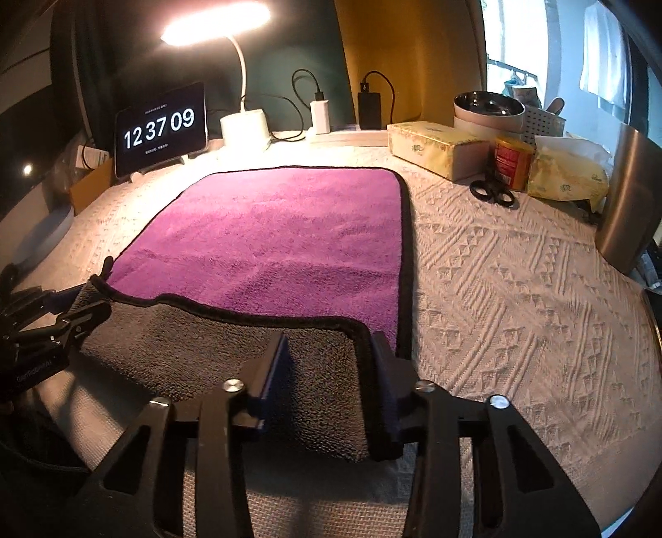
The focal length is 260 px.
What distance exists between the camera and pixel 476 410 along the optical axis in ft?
0.206

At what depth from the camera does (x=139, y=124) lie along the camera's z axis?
1.284 feet

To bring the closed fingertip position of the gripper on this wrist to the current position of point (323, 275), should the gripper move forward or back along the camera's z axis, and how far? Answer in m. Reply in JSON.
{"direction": "forward", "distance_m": 0.041}

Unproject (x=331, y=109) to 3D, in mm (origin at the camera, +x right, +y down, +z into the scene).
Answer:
(6, -315, 427)

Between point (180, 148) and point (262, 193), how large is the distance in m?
0.336

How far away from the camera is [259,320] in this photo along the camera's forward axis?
14.4 cm

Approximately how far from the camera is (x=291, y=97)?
41.4cm

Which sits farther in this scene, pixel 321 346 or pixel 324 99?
pixel 324 99

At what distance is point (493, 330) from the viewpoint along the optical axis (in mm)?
129

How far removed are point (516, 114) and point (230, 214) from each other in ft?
1.425

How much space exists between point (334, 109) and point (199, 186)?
0.979ft

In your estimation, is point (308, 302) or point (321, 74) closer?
point (308, 302)

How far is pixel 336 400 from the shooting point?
9.5cm

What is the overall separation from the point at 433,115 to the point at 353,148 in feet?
0.579

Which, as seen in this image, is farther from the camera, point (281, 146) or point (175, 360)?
point (281, 146)

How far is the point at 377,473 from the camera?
0.085 meters

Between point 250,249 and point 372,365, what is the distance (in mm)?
138

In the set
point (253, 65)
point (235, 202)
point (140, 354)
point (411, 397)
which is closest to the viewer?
point (411, 397)

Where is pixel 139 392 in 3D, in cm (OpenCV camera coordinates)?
(-10.2, 6.6, 9.7)

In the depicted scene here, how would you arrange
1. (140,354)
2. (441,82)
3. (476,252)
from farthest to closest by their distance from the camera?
1. (441,82)
2. (476,252)
3. (140,354)

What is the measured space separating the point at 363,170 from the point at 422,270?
0.179 meters

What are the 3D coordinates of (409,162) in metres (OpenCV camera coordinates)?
(0.115, -0.153, 0.327)

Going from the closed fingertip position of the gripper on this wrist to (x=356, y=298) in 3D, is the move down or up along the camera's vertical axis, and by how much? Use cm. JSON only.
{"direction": "up", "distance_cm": 1.9}

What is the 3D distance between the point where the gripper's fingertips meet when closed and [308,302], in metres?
0.032

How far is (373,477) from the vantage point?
84 mm

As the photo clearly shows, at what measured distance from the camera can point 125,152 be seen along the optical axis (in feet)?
1.314

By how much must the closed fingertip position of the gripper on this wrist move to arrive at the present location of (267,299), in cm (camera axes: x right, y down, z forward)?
(-4.0, -1.8, 2.9)
